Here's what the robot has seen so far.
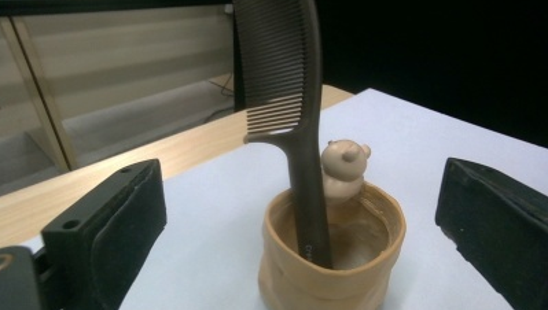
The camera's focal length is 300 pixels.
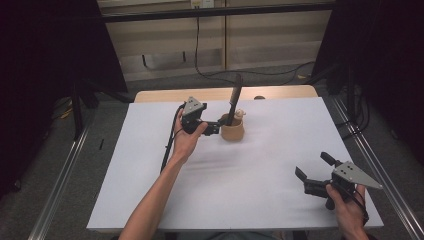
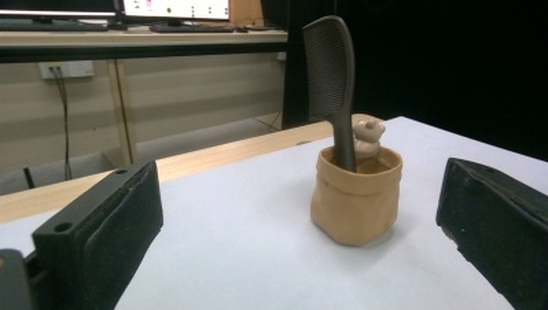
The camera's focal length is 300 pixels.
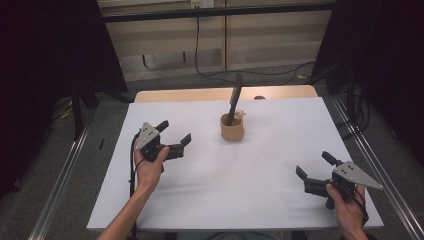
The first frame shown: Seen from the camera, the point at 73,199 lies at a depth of 11.2 in.
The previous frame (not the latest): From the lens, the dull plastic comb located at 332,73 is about 11.4 in away.
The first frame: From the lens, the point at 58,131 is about 46.8 in away.
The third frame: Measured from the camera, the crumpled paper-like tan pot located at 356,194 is 9.7 in away.
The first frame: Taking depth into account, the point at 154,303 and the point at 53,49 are 48.8 in apart.
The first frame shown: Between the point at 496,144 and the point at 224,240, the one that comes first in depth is the point at 224,240.
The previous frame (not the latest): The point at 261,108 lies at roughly 72.4 in from the camera.
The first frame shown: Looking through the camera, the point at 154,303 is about 7.4 in away.
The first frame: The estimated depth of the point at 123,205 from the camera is 2.8 in.
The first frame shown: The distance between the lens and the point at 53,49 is 41.9 in.
